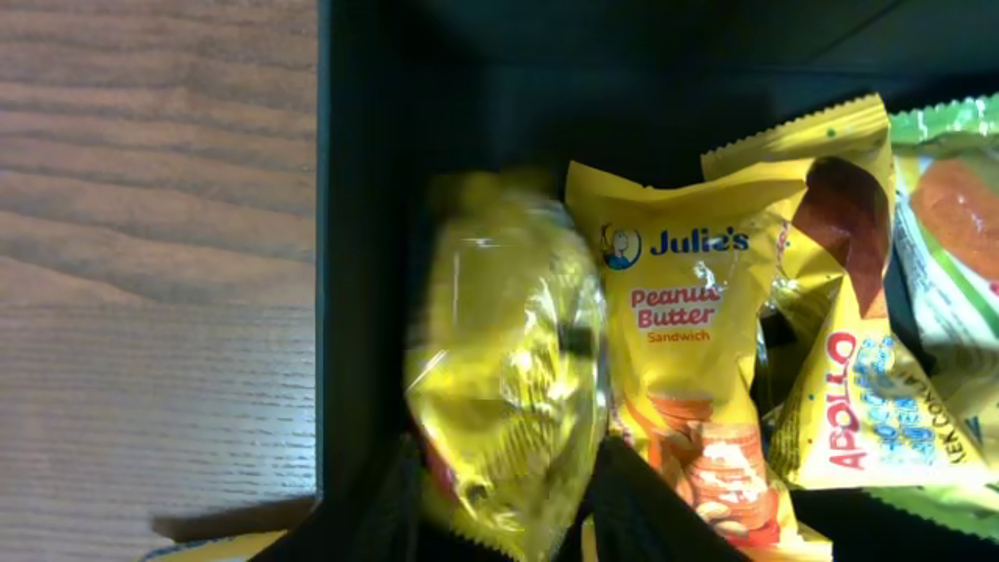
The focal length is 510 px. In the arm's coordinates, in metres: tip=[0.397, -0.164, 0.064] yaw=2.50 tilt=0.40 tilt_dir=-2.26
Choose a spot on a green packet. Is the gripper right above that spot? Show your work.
Green packet: at (952, 220)
Where the gripper would land: (497, 373)
Offset right in the picture ≈ 0.122 m
Offset up in the picture ≈ 0.049 m
Picture right, in the arm's axes = (cos(yaw), sin(yaw)) = (cos(2.50), sin(2.50)) = (-0.801, 0.598)
Picture up, in the arm's axes = (-sin(yaw), cos(yaw)) = (-0.598, -0.801)
Move = offset right · picture right + offset up · picture up = 0.122 · (-0.801, 0.598) + 0.049 · (-0.598, -0.801) = (-0.127, 0.034) m
New position = tip + move = (0.397, -0.164) + (-0.127, 0.034) = (0.270, -0.130) m
Distance to move = √((-0.127)² + 0.034²) = 0.131 m
Lined up (within 0.02 m)? 0.131 ≥ 0.02, so no
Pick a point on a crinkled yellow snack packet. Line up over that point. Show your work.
Crinkled yellow snack packet: at (508, 359)
Where the gripper would land: (497, 373)
Offset right in the picture ≈ 0.001 m
Offset up in the picture ≈ 0.018 m
Picture right, in the arm's axes = (cos(yaw), sin(yaw)) = (cos(2.50), sin(2.50)) = (-0.801, 0.598)
Picture up, in the arm's axes = (-sin(yaw), cos(yaw)) = (-0.598, -0.801)
Move = offset right · picture right + offset up · picture up = 0.001 · (-0.801, 0.598) + 0.018 · (-0.598, -0.801) = (-0.012, -0.014) m
New position = tip + move = (0.397, -0.164) + (-0.012, -0.014) = (0.385, -0.178) m
Distance to move = √((-0.012)² + (-0.014)²) = 0.018 m
Already lined up (within 0.02 m)? 0.018 < 0.02, so yes
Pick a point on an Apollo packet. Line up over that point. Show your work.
Apollo packet: at (851, 392)
Where the gripper would land: (497, 373)
Offset right in the picture ≈ 0.089 m
Offset up in the picture ≈ 0.004 m
Picture right, in the arm's axes = (cos(yaw), sin(yaw)) = (cos(2.50), sin(2.50)) = (-0.801, 0.598)
Picture up, in the arm's axes = (-sin(yaw), cos(yaw)) = (-0.598, -0.801)
Move = offset right · picture right + offset up · picture up = 0.089 · (-0.801, 0.598) + 0.004 · (-0.598, -0.801) = (-0.074, 0.050) m
New position = tip + move = (0.397, -0.164) + (-0.074, 0.050) = (0.323, -0.114) m
Distance to move = √((-0.074)² + 0.050²) = 0.089 m
Already lined up (within 0.02 m)? 0.089 ≥ 0.02, so no
